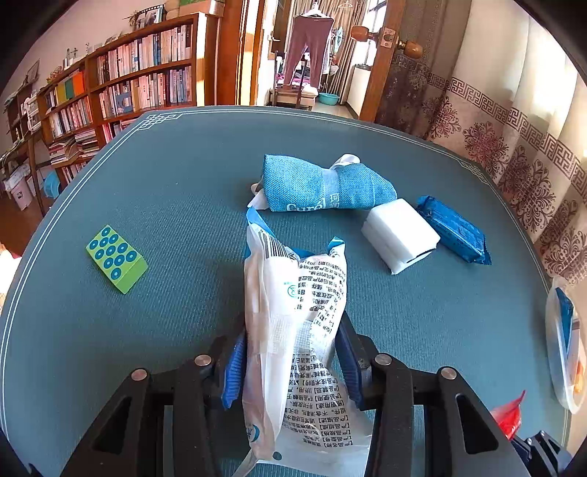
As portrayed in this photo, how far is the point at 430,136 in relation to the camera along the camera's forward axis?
1.696 feet

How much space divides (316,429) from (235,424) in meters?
0.053

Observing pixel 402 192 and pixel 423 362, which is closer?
pixel 423 362

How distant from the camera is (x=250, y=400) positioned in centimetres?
7.7

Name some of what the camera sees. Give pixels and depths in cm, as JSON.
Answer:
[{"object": "white bag", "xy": [294, 330], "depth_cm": 8.9}, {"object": "green table", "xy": [183, 184], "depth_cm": 19.7}, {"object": "green block", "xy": [116, 258], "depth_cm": 12.5}, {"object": "blue cloth roll", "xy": [323, 187], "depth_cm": 16.6}]

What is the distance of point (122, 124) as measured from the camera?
88.9cm

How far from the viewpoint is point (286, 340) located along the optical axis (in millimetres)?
87

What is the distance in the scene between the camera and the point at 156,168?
210mm

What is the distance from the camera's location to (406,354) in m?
0.129

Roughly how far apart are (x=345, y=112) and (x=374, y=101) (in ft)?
10.612

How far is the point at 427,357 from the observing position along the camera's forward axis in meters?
0.128

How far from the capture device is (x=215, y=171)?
8.36 inches

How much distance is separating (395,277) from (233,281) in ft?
0.395

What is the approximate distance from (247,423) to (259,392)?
16 mm

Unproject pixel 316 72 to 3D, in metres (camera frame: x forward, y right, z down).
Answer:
(1.750, 0.215, -1.938)

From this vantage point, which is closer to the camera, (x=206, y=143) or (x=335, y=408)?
(x=335, y=408)

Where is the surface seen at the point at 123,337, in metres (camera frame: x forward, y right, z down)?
(0.110, -0.113, 0.051)
